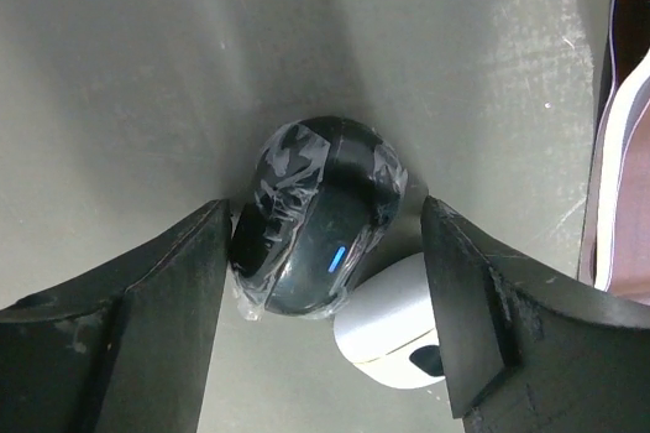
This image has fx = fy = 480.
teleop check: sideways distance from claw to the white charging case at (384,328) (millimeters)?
19 mm to the right
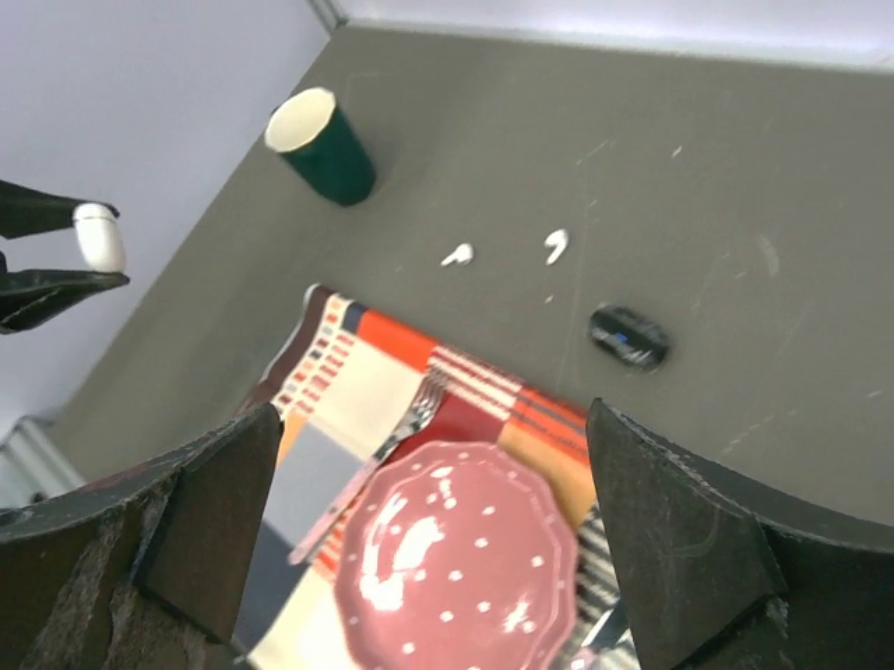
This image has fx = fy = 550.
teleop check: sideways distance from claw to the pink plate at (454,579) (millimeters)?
10 mm to the right
